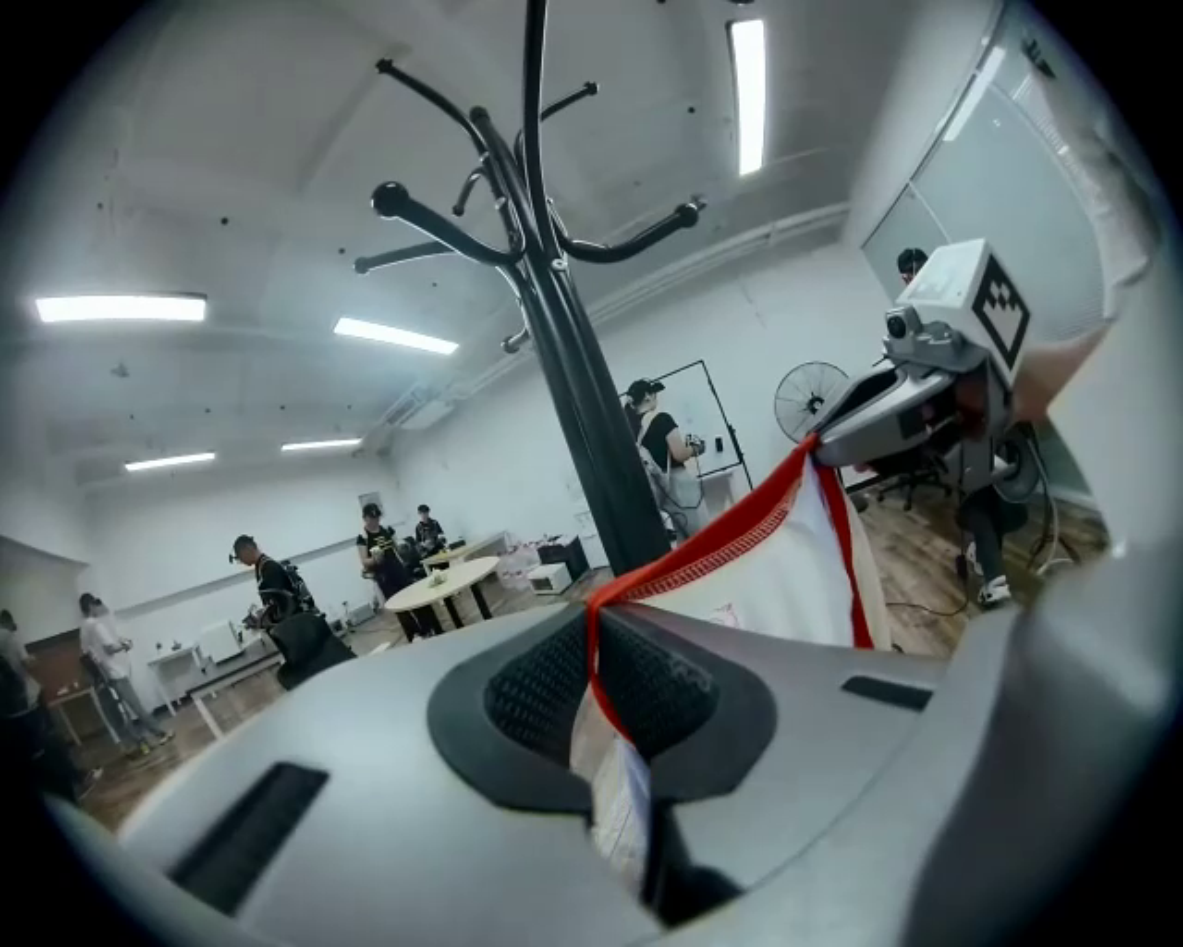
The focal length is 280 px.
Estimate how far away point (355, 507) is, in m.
4.117
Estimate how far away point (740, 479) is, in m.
2.462
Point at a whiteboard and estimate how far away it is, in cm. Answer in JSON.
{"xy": [688, 400], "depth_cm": 220.1}
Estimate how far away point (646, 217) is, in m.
1.874
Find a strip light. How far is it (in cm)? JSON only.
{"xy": [346, 326], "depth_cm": 156.8}
